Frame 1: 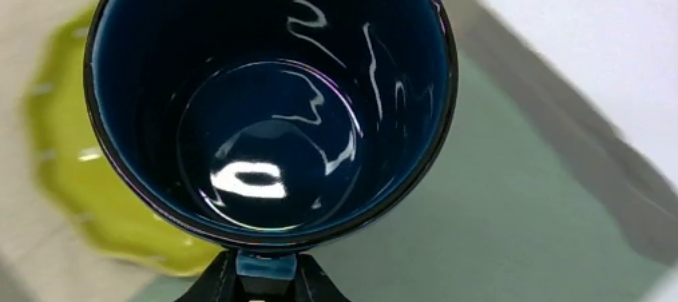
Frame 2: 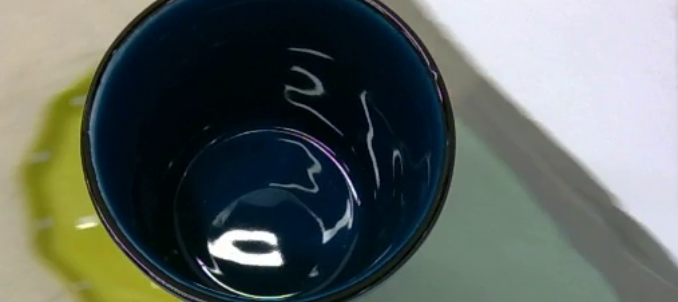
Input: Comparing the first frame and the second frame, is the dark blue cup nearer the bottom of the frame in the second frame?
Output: yes
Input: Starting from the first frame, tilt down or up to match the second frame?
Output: up
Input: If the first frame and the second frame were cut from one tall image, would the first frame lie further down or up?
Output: down
